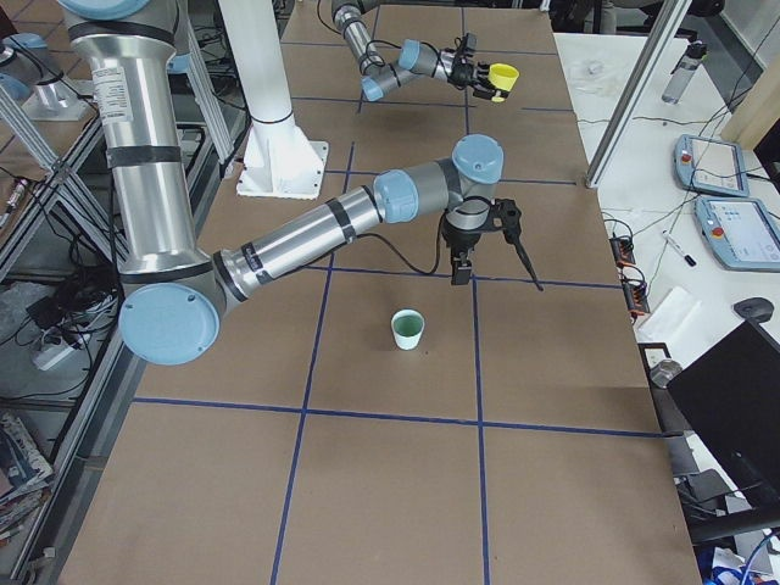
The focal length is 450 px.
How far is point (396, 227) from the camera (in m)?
1.34
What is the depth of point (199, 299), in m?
0.58
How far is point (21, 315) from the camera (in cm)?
196.7
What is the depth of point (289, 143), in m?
1.35
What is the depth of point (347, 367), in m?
1.08
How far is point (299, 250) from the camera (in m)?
0.76
